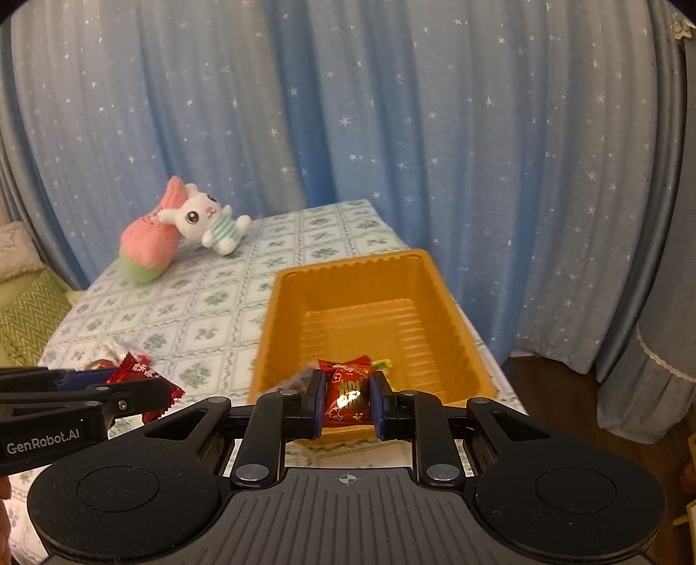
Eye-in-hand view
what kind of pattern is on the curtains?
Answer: they're dotted with little stars.
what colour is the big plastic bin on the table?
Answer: yellowish orange
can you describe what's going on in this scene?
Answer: a black gripper is holding a small shiny wrapped item in front of a plastic bin on a table with a patterned cloth. another gripper arm on the left also has a wrapped item, and there are soft toys towards the back of the table. curtains hang behind it all.
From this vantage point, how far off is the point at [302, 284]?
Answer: I'd say 0.459 m.
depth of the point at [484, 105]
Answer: It's about 0.662 m away.
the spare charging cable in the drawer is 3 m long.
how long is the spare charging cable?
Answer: the spare charging cable is 3 m long.
